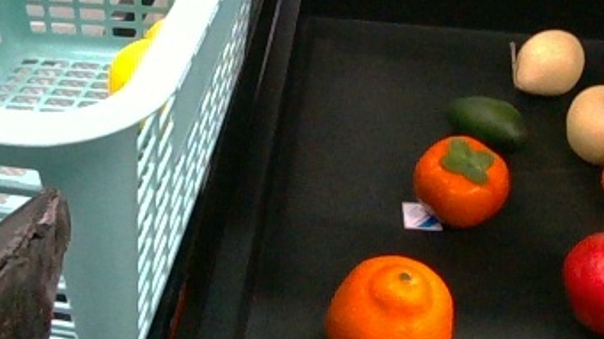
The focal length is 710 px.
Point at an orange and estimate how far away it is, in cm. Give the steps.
Location: (390, 309)
Opposite edges: (325, 323), (452, 323)
Apparent size = 452 - 325 = 127 px
Physical size ≈ 9.1 cm
Distance = focal length × physical size / apparent size = 710 × 9.1 / 127 = 50.9 cm
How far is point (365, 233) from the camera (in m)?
0.655
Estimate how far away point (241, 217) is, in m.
0.576
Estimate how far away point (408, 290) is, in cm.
48.8
